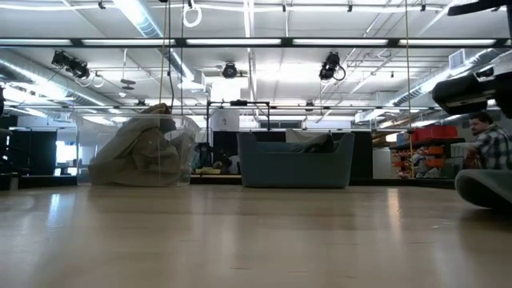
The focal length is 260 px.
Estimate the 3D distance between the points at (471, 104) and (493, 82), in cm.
3.9
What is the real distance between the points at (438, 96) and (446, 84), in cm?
1.3
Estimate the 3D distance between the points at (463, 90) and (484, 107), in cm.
5.6
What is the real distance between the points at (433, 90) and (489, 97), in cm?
4.6
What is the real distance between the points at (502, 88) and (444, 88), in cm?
4.2
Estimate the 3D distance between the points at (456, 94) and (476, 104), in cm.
5.6
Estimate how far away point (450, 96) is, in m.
0.250
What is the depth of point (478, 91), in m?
0.254
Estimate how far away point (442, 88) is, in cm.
25.7
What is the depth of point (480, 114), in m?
0.273
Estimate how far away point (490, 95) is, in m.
0.247
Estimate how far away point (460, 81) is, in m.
0.246
